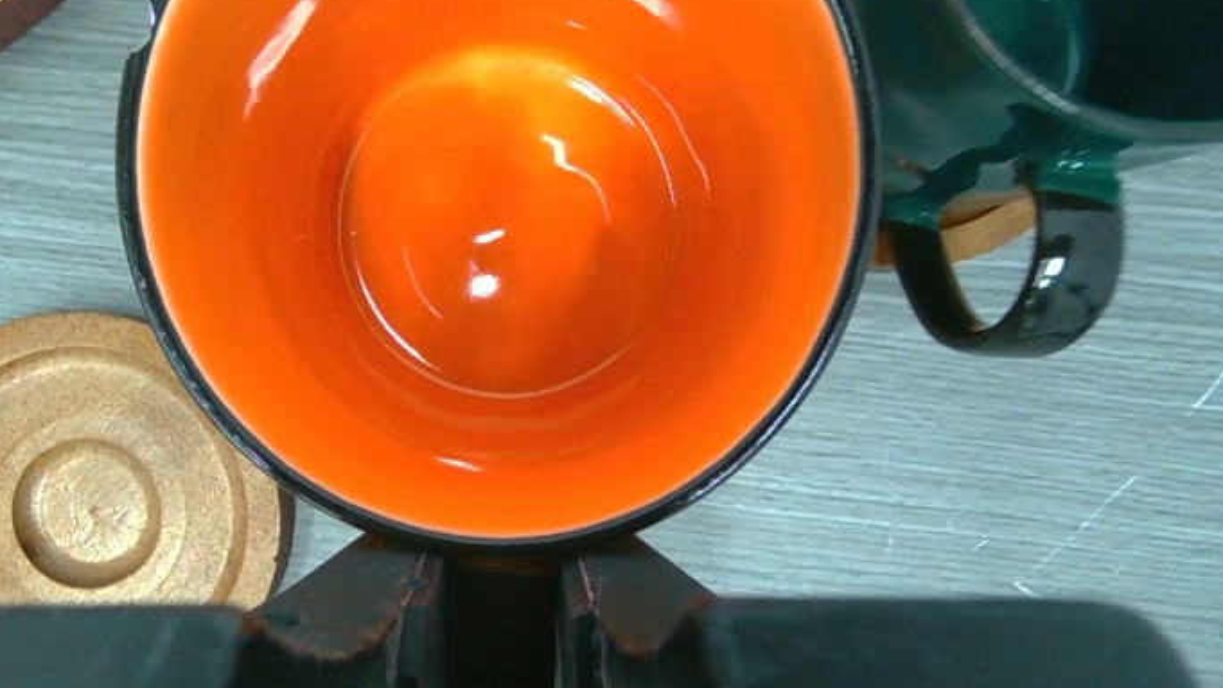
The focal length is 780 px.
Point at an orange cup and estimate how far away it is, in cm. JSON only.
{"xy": [494, 160], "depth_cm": 11.9}
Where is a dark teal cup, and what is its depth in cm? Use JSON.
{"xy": [1076, 61], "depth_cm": 19.0}
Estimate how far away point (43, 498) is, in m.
0.210
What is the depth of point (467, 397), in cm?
12.1
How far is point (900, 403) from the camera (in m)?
0.212
